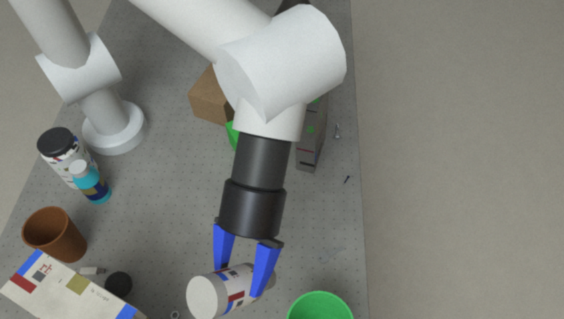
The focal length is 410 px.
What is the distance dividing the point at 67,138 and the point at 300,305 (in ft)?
1.578

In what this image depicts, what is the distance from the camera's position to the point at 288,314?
548 millimetres

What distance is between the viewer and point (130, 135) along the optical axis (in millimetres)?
815

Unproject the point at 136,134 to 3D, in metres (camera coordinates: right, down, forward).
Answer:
(-0.291, -0.050, 0.824)

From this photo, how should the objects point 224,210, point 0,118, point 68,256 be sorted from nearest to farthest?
point 224,210 → point 68,256 → point 0,118

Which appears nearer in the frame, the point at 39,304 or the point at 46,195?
the point at 39,304

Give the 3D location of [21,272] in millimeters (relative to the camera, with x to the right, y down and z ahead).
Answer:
(-310, 134, 489)

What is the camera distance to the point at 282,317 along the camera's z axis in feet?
2.108

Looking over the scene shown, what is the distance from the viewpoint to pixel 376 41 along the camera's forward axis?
2.030 m

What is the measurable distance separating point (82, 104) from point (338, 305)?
1.833 ft

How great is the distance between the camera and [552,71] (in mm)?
1869

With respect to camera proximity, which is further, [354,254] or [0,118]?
[0,118]

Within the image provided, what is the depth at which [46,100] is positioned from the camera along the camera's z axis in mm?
1892

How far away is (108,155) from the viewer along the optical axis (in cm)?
82.7

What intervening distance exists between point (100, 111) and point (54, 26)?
7.44 inches

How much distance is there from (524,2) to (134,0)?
92.35 inches

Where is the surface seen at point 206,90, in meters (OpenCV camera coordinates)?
(-0.152, -0.138, 0.826)

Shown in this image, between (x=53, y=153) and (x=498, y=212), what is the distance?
1427 millimetres

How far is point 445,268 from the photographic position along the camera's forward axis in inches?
54.36

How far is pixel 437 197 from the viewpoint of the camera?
1.532m

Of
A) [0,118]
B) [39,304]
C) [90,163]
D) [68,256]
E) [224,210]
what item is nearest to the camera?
[224,210]

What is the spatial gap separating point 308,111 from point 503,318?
1078 mm
